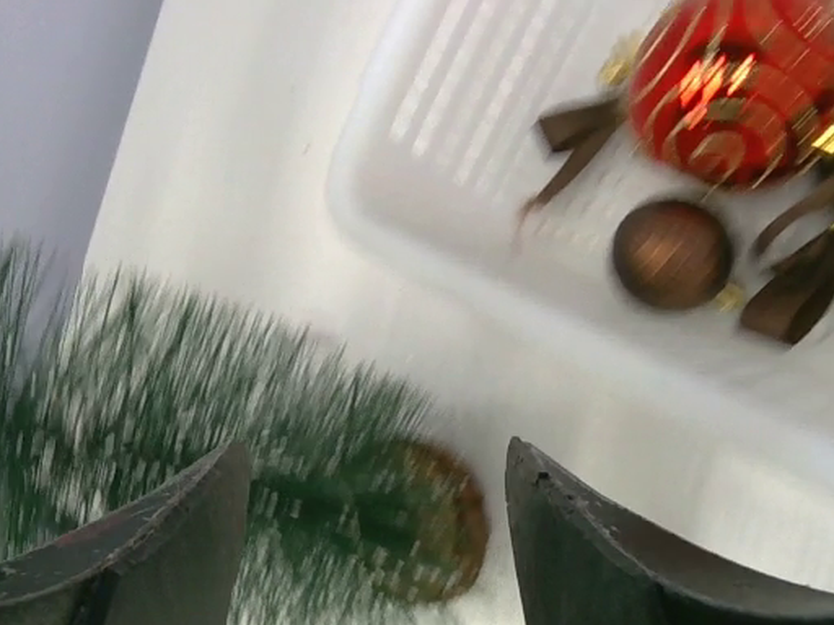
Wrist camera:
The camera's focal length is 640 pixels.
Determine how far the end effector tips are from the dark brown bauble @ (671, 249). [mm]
156 mm
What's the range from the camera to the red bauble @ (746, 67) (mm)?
210 mm
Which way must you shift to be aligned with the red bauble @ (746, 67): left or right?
right
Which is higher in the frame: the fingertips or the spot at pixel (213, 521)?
the fingertips
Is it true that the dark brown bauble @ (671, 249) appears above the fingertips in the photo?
yes
